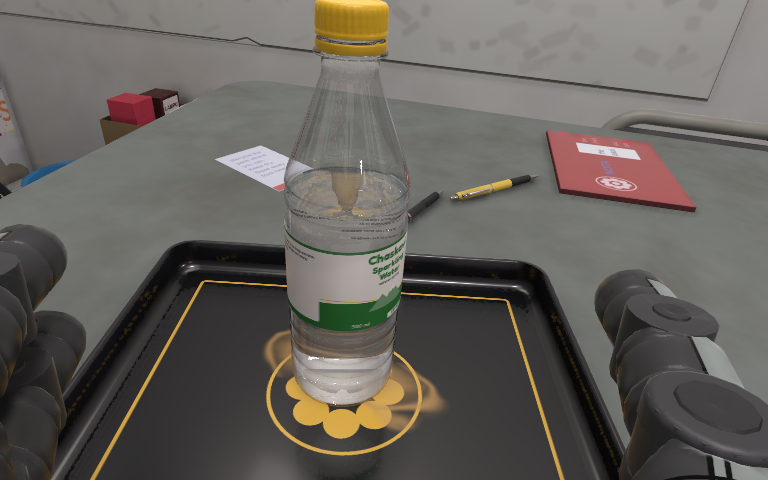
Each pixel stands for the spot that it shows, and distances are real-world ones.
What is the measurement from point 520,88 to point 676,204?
1005 millimetres

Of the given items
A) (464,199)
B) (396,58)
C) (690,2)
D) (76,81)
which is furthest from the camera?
(76,81)

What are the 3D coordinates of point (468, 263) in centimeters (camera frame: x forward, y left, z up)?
(39.8, -6.8, -1.9)

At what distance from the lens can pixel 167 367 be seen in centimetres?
31.0

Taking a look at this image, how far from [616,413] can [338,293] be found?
0.650ft

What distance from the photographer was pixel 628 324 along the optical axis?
10.9 centimetres

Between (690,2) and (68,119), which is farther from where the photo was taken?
(68,119)

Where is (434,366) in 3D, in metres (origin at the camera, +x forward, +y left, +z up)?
(0.325, -0.033, -0.084)

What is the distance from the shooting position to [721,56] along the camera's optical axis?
1.298 metres

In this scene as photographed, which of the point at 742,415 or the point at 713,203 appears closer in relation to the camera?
the point at 742,415

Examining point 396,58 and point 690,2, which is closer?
point 690,2

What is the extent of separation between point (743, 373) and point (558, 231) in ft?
0.660

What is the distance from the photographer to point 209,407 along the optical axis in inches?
11.29

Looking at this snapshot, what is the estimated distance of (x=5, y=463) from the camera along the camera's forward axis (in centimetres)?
5.7

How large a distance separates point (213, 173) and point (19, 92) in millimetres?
1945

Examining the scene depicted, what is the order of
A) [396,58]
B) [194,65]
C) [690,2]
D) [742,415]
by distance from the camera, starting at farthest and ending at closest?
[194,65] → [396,58] → [690,2] → [742,415]

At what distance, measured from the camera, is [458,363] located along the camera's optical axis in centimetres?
32.9

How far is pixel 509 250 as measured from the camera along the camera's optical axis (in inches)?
18.29

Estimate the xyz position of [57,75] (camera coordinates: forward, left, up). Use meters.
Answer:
(1.873, 1.244, 0.627)

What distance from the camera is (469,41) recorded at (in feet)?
4.716

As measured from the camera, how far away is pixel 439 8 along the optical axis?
1414 mm

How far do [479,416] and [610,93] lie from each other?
54.12 inches

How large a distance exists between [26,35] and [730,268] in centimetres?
227.5
